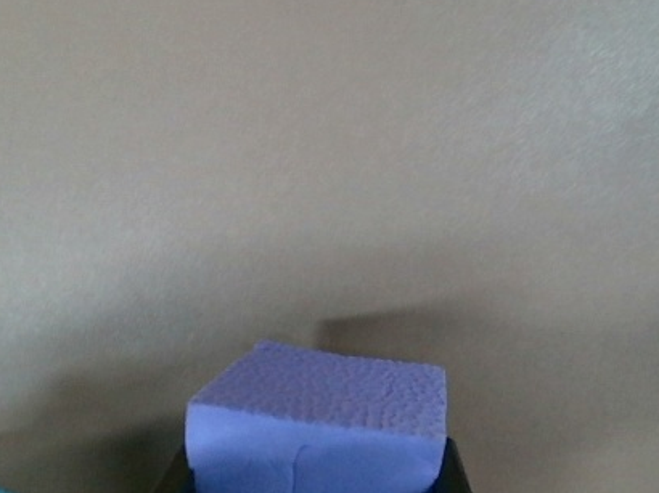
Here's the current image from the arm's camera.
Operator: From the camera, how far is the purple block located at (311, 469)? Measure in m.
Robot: 0.126 m
